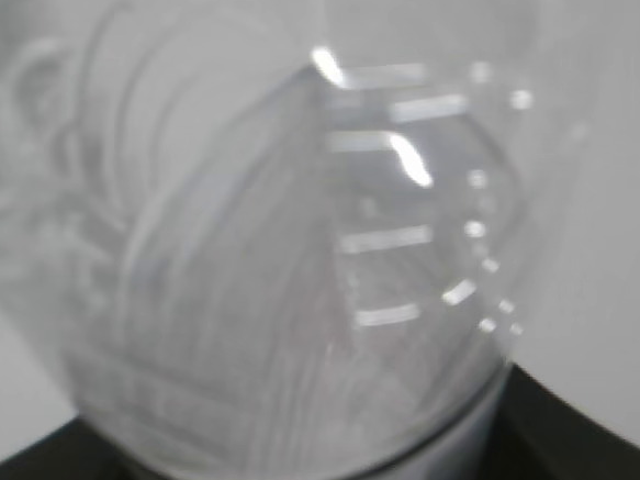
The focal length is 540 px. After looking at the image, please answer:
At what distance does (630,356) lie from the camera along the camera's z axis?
0.814 feet

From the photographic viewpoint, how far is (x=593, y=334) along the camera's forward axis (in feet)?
0.834

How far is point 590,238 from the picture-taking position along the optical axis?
27.3 cm

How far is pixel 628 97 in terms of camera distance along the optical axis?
304mm

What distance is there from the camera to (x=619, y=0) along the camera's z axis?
332 millimetres

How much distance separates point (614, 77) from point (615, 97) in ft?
0.048

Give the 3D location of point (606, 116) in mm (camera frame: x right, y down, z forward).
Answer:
(161, -69, 301)

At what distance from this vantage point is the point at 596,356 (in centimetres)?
25.0

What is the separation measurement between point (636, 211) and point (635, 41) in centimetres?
11.6

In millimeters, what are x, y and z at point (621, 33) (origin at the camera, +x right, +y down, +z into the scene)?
(183, -125, 322)

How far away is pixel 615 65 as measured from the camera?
0.315m

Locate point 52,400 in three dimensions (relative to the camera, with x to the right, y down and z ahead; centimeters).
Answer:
(-17.4, 10.4, 35.9)

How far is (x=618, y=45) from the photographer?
31.9 cm

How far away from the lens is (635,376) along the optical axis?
24.5 cm
